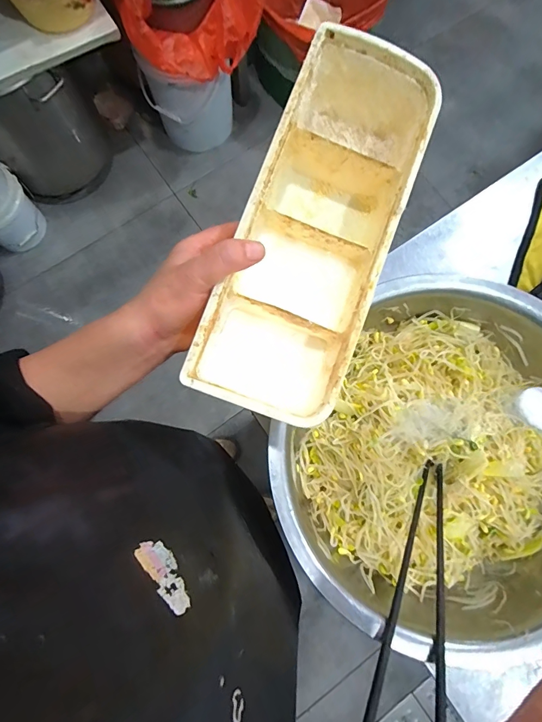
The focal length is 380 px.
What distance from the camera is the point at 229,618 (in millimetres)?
218

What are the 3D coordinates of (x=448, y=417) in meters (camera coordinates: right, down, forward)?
(0.195, 0.062, 0.420)

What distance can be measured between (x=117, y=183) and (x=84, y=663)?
161.6cm

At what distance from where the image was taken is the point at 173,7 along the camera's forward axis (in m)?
0.960

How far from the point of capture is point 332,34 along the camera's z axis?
0.921 feet

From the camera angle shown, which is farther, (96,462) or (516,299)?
(516,299)

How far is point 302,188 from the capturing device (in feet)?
1.144

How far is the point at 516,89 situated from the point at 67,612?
6.395ft

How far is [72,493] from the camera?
0.214 metres

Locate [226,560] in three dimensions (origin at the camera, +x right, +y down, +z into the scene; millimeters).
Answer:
(-29, 132, 253)

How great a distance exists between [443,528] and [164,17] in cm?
127.7

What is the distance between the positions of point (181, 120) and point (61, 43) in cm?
43.1

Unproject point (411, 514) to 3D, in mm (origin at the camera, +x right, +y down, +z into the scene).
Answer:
(147, 160, 400)

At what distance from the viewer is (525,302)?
1.285 feet

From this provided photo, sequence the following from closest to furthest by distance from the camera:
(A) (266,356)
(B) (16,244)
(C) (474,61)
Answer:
(A) (266,356)
(B) (16,244)
(C) (474,61)

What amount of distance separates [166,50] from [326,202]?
3.295ft

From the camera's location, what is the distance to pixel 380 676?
0.307m

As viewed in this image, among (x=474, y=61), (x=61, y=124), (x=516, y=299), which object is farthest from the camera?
(x=474, y=61)

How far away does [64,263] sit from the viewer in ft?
4.494

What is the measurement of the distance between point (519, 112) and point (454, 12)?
19.77 inches

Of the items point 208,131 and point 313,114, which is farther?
point 208,131

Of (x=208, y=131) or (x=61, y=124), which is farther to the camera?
(x=208, y=131)

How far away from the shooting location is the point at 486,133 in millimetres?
1398
